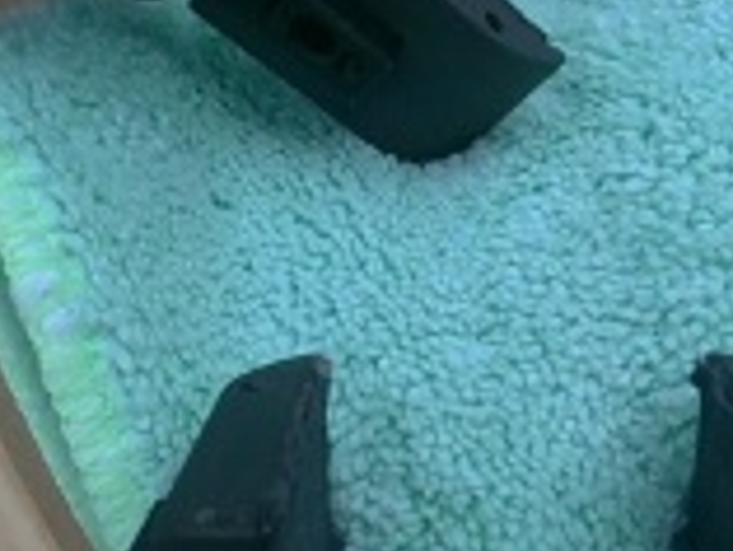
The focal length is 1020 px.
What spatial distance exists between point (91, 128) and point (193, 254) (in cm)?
2.5

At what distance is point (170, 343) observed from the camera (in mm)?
104

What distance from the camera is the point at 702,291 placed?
100 millimetres

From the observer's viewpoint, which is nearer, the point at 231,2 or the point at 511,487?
the point at 511,487

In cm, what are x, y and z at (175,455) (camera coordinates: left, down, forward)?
(1.8, 1.7, 9.6)

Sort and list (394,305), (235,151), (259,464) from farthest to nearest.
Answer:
(235,151) → (394,305) → (259,464)

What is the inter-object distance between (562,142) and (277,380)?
0.163 feet

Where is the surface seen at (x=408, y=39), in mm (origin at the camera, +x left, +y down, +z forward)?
(-5, -28, 124)

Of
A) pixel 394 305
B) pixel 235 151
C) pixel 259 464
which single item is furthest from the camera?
pixel 235 151

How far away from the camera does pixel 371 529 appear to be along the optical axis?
9.0cm

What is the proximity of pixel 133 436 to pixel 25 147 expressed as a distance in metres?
0.041

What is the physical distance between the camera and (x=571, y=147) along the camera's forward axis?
0.118 metres

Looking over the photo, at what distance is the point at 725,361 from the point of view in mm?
86

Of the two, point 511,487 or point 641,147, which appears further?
point 641,147

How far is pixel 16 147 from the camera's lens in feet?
0.392

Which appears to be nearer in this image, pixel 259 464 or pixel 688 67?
pixel 259 464

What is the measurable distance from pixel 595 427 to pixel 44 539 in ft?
0.224

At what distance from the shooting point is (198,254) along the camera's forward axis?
113 mm

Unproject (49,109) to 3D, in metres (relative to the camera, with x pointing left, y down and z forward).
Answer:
(0.038, -0.020, 0.127)

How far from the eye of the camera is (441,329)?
102 mm

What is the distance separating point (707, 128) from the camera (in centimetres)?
11.4

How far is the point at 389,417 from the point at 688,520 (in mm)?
29
